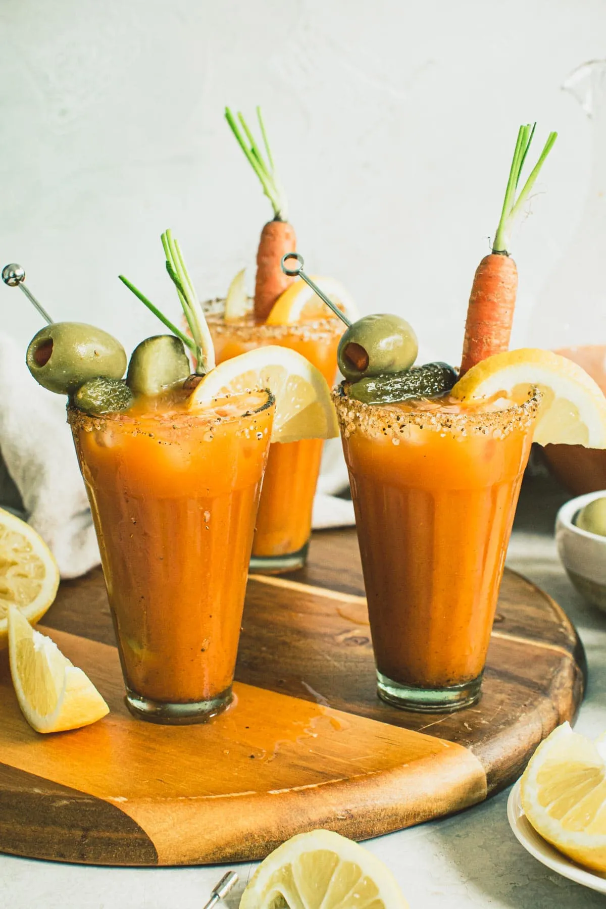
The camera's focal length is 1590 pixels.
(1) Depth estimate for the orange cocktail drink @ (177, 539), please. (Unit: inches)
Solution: About 25.8 in.
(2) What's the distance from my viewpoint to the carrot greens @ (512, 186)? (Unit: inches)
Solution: About 25.7 in.
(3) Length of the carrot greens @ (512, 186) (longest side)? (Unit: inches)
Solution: About 2.2 in.
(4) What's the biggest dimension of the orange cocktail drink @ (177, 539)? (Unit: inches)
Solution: About 5.4 in.
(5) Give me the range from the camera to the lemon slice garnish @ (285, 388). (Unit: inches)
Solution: About 28.3 in.
